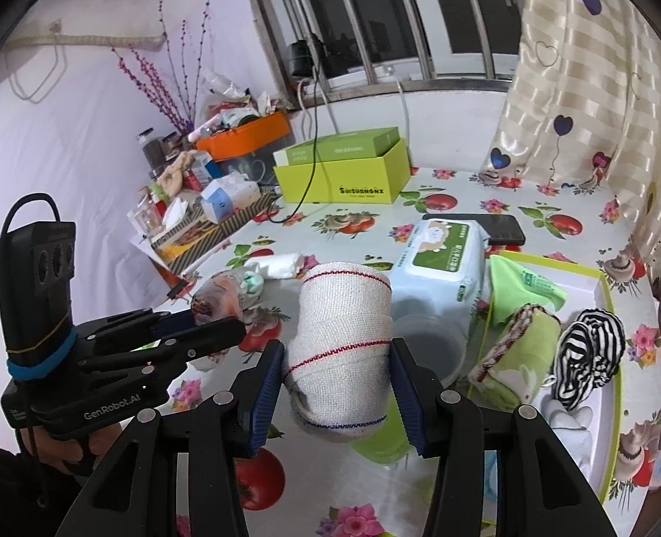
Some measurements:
<question>How far does the camera sit from the surface at x=235, y=400?</question>
<answer>2.9 inches</answer>
<question>How far does the camera sit from the surface at x=353, y=121?</question>
<answer>24.2 inches</answer>
<question>How far does the camera sit from the surface at x=286, y=183?</question>
<answer>23.3 inches</answer>
<question>How far does the camera sit from the surface at x=280, y=497?</question>
<answer>6.6 inches</answer>
<question>How far does the camera sit from the surface at x=520, y=213?</question>
<answer>14.8 inches</answer>
<question>How far does the camera sit from the surface at x=492, y=323?</question>
<answer>8.9 inches</answer>
